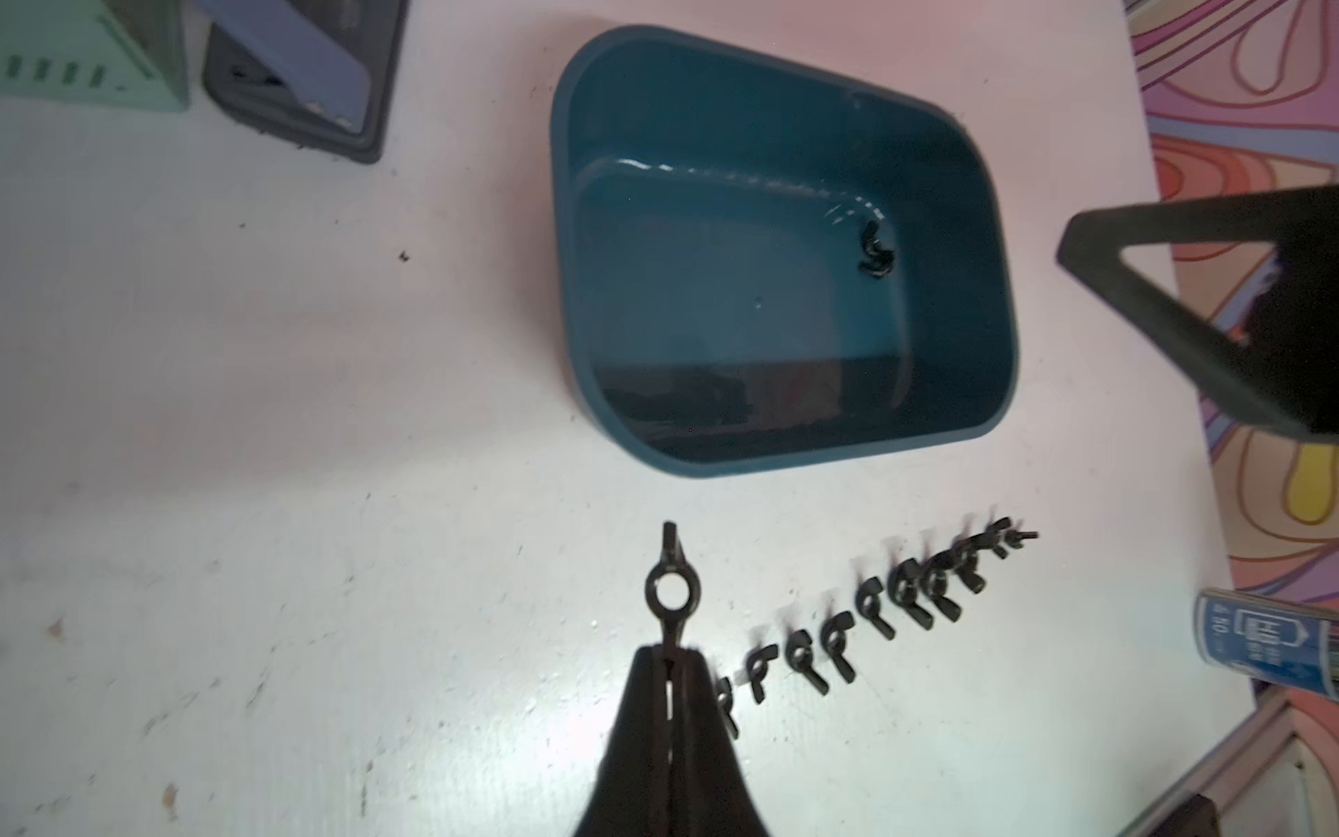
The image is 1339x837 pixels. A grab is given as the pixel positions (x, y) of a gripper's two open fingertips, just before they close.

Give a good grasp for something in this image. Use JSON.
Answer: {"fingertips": [[888, 520], [918, 662]]}

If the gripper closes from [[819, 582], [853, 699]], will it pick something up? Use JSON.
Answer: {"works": true}

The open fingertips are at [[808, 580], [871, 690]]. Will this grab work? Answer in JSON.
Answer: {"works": true}

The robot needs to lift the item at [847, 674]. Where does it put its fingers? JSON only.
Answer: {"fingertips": [[829, 574], [841, 709]]}

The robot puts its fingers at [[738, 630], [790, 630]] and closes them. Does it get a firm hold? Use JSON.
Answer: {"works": false, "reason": "slips"}

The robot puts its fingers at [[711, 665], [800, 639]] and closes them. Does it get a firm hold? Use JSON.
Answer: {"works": false, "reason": "blocked"}

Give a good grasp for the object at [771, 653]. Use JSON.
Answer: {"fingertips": [[732, 666], [785, 672]]}

